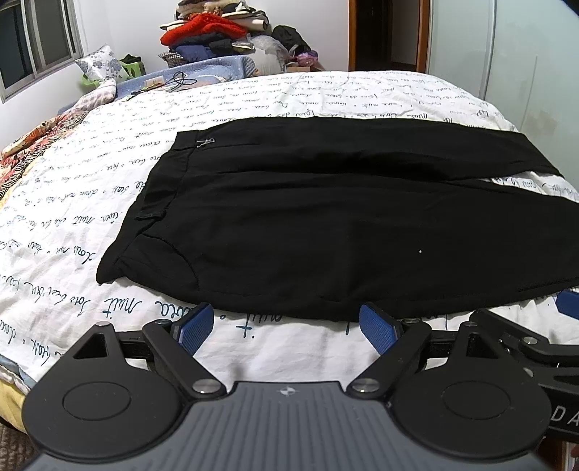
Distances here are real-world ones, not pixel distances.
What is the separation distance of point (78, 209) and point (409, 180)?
1.599ft

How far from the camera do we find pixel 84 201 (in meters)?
0.351

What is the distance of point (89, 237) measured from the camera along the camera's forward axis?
28.7 centimetres

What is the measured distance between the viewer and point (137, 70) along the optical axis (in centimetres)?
200.4

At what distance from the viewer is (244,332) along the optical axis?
0.660 feet

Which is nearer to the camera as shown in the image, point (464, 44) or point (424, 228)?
point (424, 228)

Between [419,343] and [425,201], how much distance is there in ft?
0.829

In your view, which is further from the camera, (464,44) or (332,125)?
(464,44)

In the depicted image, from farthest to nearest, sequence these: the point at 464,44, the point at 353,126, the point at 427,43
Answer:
the point at 427,43 → the point at 464,44 → the point at 353,126

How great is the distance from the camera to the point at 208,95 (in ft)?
2.150

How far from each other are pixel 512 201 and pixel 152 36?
10.935 ft

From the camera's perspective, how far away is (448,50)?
1.035 metres

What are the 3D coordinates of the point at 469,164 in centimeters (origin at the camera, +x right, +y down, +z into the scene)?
(27.3, -11.7, 32.8)

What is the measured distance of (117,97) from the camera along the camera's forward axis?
4.054 ft

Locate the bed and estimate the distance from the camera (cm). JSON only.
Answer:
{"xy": [109, 203], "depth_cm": 33.7}

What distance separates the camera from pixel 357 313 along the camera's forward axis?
0.657ft

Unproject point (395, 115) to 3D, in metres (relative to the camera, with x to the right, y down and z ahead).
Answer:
(0.216, -0.252, 0.470)

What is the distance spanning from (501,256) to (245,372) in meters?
0.272
